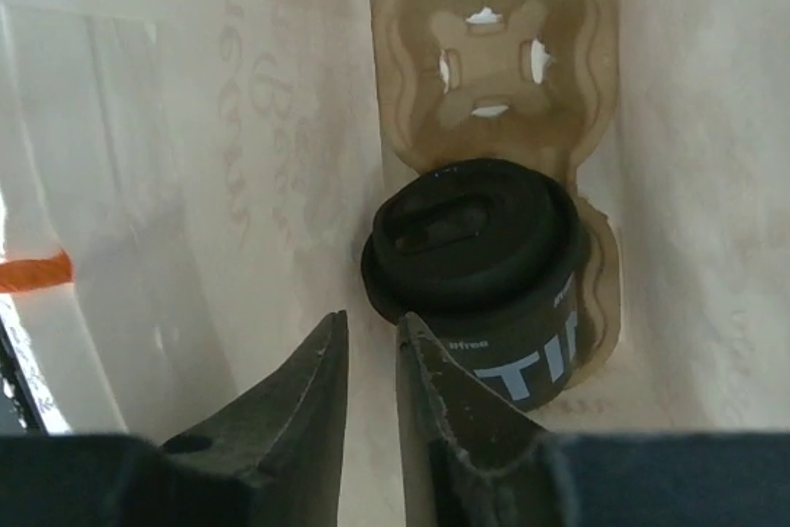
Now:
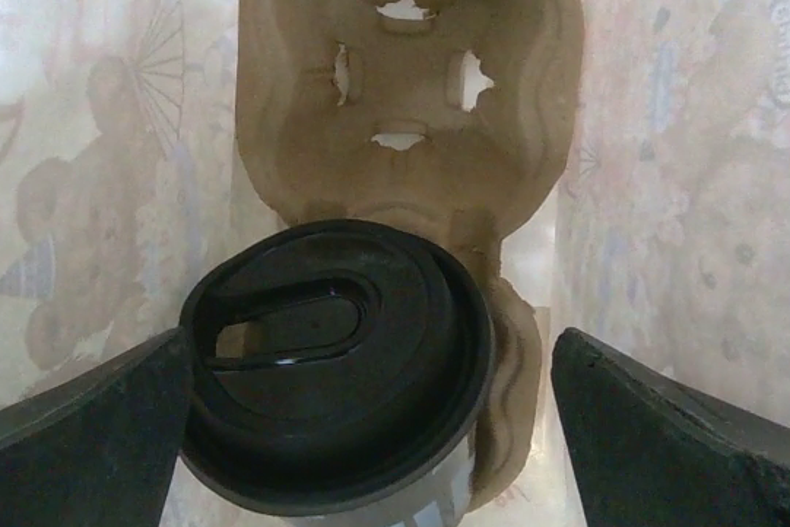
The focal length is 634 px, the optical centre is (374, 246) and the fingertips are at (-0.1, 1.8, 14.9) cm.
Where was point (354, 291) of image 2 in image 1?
[483, 201]
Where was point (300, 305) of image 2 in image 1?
[448, 215]
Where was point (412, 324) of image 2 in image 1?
[527, 220]
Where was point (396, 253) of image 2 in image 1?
[508, 173]
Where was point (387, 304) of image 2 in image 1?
[507, 204]
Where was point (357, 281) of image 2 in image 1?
[485, 194]
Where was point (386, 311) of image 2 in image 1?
[506, 208]
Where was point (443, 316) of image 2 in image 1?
[545, 210]
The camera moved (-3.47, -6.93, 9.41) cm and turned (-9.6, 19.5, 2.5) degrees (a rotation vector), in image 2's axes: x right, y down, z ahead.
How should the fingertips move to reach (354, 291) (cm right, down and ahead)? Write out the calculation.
Match in image 1: (483, 201)
Lens distortion: small
Corrected for the turn = (483, 201) rotated by (9.6, -19.5, -2.5) degrees = (260, 91)
Disparity in y = 91 - 291 = -200 px
Pixels from centre = 91 - 246 = -155 px
Depth = (focal length * move down - pixels from centre * move ahead) / disparity = (634 * (-6.93) - (-155) * 9.41) / (-200) = (-4393.62 - (-1458.55)) / (-200) = -2935.07 / (-200) = 14.7 cm
Right of the camera = (x - centre x) * depth / focal length = (354 - 374) * 14.7 / 634 = -0.5 cm
Down from the camera = (y - centre y) * depth / focal length = (291 - 246) * 14.7 / 634 = 1.0 cm
Offset = (right, down, depth) - fingertips = (-0.5, 1.0, 14.7) - (-0.1, 1.8, 14.9) = (-0.4, -0.8, -0.2) cm
Between the fingers? yes
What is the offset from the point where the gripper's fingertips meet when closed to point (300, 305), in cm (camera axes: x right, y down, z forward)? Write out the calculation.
Match in image 1: (448, 215)
Lens distortion: small
Corrected for the turn = (448, 215) rotated by (9.6, -19.5, -2.5) degrees = (224, 105)
Disparity in y = 105 - 305 = -200 px
Pixels from centre = 105 - 246 = -141 px
Depth = (focal length * move down - pixels from centre * move ahead) / disparity = (634 * (-6.93) - (-141) * 9.41) / (-200) = (-4393.62 - (-1326.81)) / (-200) = -3066.81 / (-200) = 15.3 cm
Right of the camera = (x - centre x) * depth / focal length = (300 - 374) * 15.3 / 634 = -1.8 cm
Down from the camera = (y - centre y) * depth / focal length = (305 - 246) * 15.3 / 634 = 1.4 cm
Offset = (right, down, depth) - fingertips = (-1.8, 1.4, 15.3) - (-0.1, 1.8, 14.9) = (-1.7, -0.4, 0.4) cm
Between the fingers? maybe
